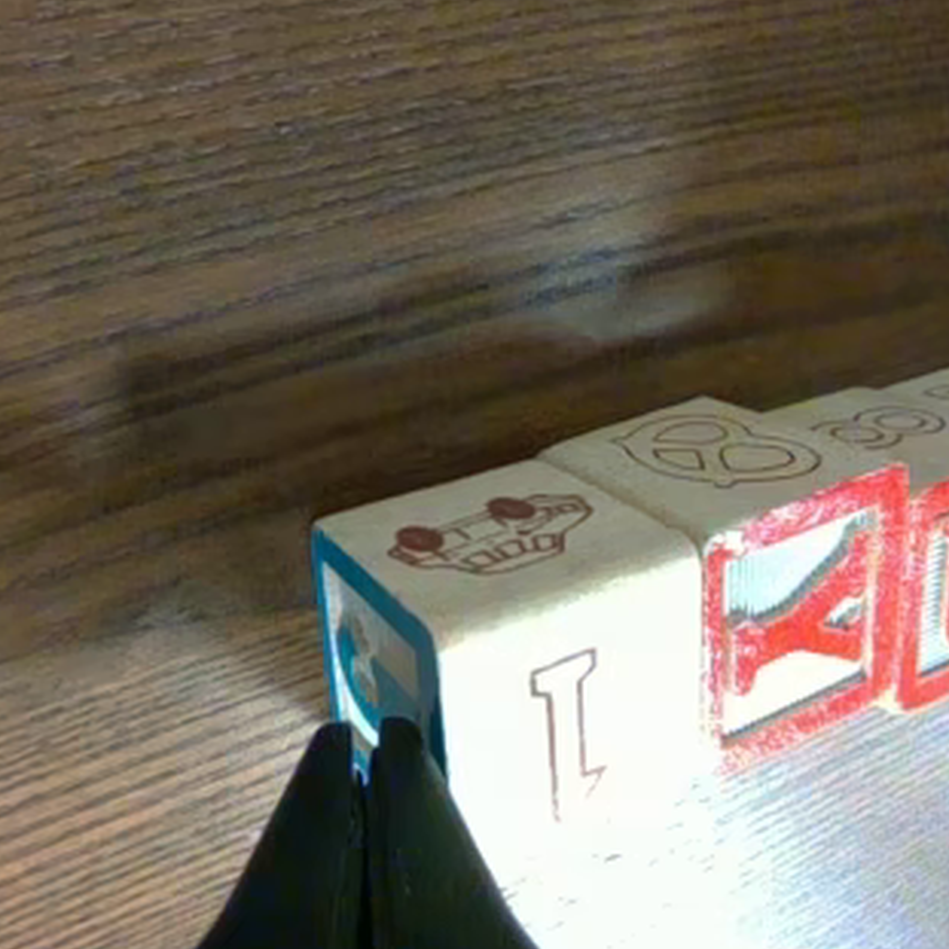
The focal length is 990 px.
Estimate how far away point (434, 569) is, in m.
0.101
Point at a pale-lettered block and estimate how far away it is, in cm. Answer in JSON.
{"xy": [788, 508], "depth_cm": 10.4}
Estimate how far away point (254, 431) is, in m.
0.109
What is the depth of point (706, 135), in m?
0.126
